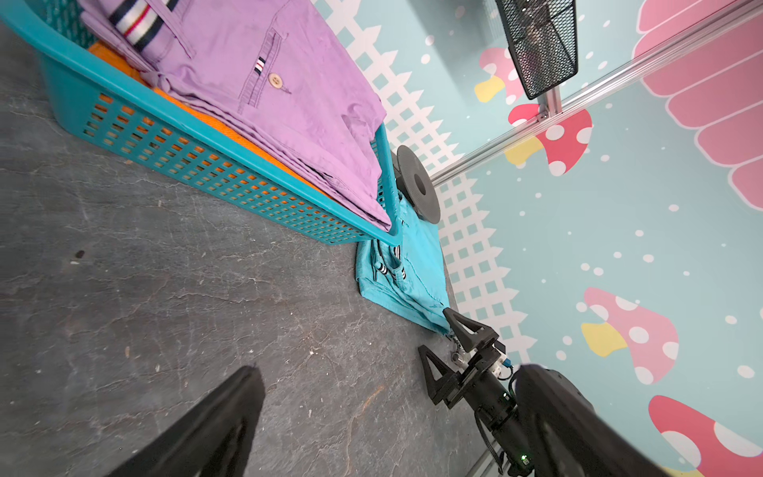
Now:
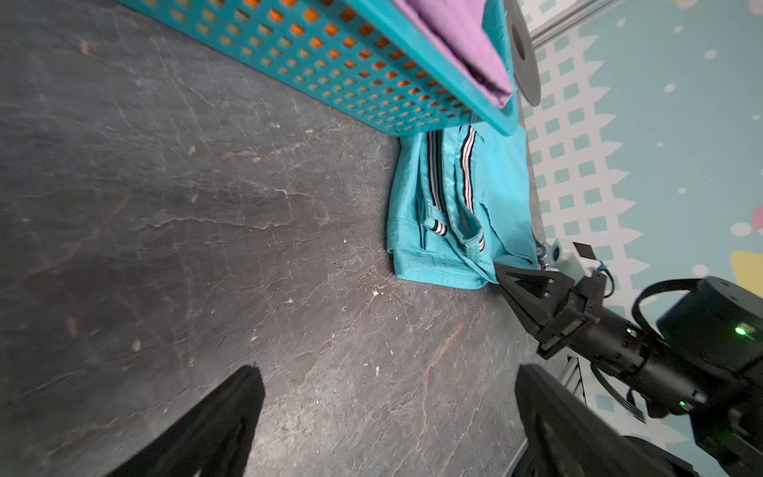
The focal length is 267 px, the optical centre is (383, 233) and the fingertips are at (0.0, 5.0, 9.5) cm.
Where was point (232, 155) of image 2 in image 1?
[225, 257]
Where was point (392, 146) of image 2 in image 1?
[329, 250]
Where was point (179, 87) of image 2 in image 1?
[202, 220]
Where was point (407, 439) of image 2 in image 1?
[332, 476]
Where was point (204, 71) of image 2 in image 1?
[216, 211]
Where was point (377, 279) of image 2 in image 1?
[313, 342]
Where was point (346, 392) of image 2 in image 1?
[285, 425]
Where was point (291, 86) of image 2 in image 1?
[264, 217]
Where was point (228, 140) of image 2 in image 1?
[224, 248]
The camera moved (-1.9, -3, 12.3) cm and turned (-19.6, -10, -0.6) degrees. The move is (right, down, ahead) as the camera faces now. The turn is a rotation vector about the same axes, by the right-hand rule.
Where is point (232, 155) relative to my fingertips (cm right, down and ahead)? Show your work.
Same point in image 1: (225, 257)
Lens distortion: small
With the camera's turn undone = (225, 257) rotated by (19.6, 10, 0.6) degrees = (280, 164)
Disparity in x = 280 − 232 = 48 px
Pixels from centre = 280 − 383 = -103 px
Depth = (focal length × move right − pixels from centre × move ahead) ÷ disparity = (267 × (-1.9) − (-103) × 12.3) ÷ 48 = (-507.3 − (-1266.9)) ÷ 48 = 759.6 ÷ 48 = 15.8 cm
Right of the camera ≈ -8.9 cm
Down from the camera ≈ -4.3 cm
From the fingertips = (right, down, depth) − fingertips = (-8.9, -4.3, 15.8) − (0.0, 5.0, 9.5) = (-8.9, -9.3, 6.3) cm
Would closing now pinch that exact spot? no
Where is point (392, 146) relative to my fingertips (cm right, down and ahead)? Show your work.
Same point in image 1: (329, 250)
Lens distortion: small
With the camera's turn undone = (329, 250) rotated by (19.6, 10, 0.6) degrees = (376, 157)
Disparity in x = 376 − 392 = -16 px
Pixels from centre = 376 − 383 = -7 px
Depth = (focal length × move right − pixels from centre × move ahead) ÷ disparity = (267 × (-1.9) − (-7) × 12.3) ÷ (-16) = (-507.3 − (-86.1)) ÷ (-16) = -421.2 ÷ (-16) = 26.3 cm
Right of the camera ≈ 0.9 cm
Down from the camera ≈ -8.0 cm
From the fingertips = (right, down, depth) − fingertips = (0.9, -8.0, 26.3) − (0.0, 5.0, 9.5) = (0.9, -13.0, 16.8) cm
Would closing now pinch that exact spot? no
